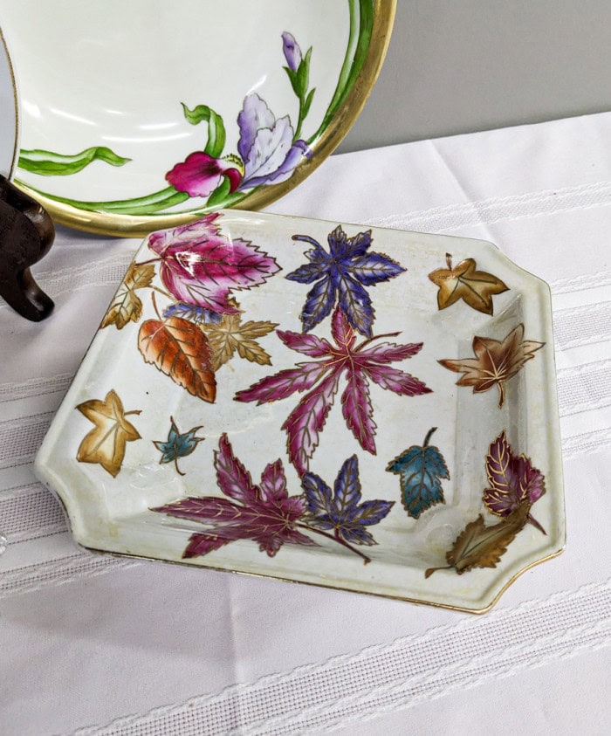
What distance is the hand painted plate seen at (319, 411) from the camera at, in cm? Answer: Looks like 49.8 cm.
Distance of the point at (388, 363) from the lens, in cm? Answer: That's 51.3 cm.
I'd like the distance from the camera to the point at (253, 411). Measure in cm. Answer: Maybe 49.7 cm.
